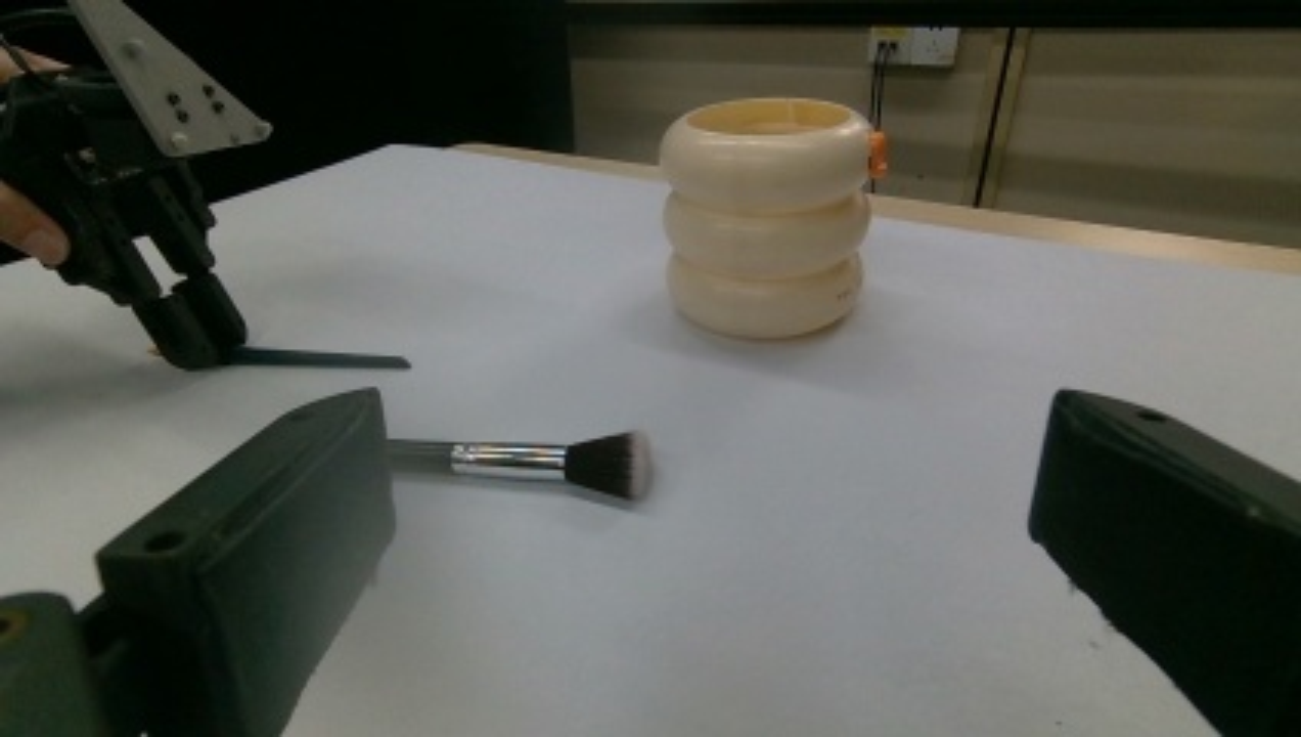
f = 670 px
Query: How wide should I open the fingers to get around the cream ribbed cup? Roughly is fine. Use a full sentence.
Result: The estimated width of the cream ribbed cup is 10 cm.
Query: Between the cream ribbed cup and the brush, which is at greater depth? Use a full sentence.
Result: Seen from the camera, of the cream ribbed cup and the brush the further one is the cream ribbed cup.
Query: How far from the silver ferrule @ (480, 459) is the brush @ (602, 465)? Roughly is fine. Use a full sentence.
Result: The Euclidean distance from the brush @ (602, 465) to the silver ferrule @ (480, 459) measures 5 cm.
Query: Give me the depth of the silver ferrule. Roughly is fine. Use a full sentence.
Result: The distance between the camera and the silver ferrule comes out to 26 cm.
